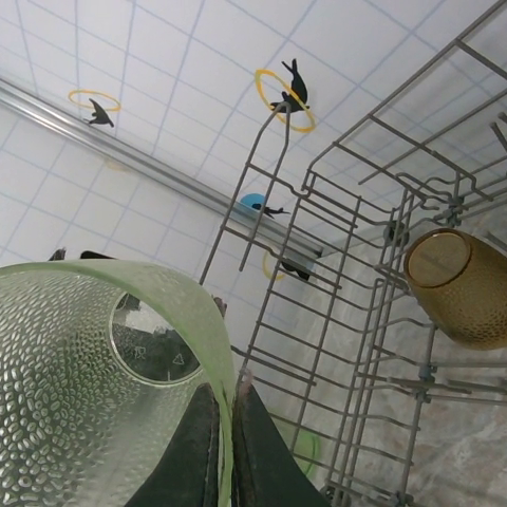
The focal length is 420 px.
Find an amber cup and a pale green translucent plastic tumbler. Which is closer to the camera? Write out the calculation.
Amber cup: pixel (470, 289), depth ≈ 27.5 cm
Pale green translucent plastic tumbler: pixel (40, 386), depth ≈ 12.5 cm
Depths: 12.5 < 27.5
Answer: pale green translucent plastic tumbler
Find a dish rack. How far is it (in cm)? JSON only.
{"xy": [495, 179], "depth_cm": 44.4}
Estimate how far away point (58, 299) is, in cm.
13.1
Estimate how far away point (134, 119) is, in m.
0.682
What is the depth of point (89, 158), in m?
0.774
